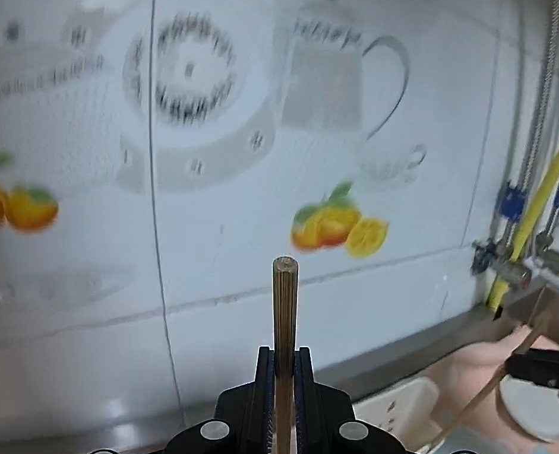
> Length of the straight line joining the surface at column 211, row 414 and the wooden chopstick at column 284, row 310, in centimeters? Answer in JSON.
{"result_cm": 23.8}
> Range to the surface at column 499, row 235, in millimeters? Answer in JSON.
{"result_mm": 404}
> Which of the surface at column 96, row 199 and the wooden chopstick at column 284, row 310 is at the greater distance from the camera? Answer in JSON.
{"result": "surface at column 96, row 199"}
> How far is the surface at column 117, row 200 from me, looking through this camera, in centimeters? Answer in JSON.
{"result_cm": 20.6}
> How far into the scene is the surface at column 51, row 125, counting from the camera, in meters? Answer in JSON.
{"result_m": 0.171}
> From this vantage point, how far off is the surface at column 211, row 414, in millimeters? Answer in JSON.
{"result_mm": 290}
